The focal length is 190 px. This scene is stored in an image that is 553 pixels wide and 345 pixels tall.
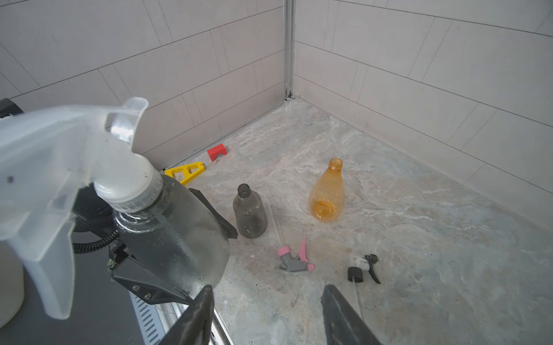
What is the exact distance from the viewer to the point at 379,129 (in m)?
0.696

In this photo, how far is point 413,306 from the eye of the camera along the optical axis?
0.403 meters

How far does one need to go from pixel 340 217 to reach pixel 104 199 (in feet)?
1.709

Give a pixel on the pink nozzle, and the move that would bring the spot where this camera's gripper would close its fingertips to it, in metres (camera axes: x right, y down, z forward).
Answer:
(294, 261), offset (0.062, 0.122, 0.363)

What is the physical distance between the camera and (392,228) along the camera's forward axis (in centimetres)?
50.4

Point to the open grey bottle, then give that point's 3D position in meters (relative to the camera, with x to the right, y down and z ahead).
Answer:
[249, 212], at (-0.043, 0.062, 0.443)

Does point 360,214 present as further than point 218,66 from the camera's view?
No

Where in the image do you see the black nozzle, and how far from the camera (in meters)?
(363, 267), 0.443 meters

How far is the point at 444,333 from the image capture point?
0.376 meters

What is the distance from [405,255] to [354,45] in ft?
1.930

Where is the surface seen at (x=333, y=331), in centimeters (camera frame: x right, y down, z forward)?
(2.7, 5.7, 8.0)

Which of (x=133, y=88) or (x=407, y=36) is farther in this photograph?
(x=133, y=88)

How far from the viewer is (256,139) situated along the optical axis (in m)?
0.747

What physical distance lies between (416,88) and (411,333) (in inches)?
22.29

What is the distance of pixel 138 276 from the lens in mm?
187

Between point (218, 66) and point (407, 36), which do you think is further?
point (218, 66)

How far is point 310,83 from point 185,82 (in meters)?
0.498

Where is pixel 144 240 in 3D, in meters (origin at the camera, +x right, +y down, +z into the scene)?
(-0.089, 0.039, 0.140)

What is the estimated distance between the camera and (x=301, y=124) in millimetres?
779

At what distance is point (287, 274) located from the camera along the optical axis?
0.460 m
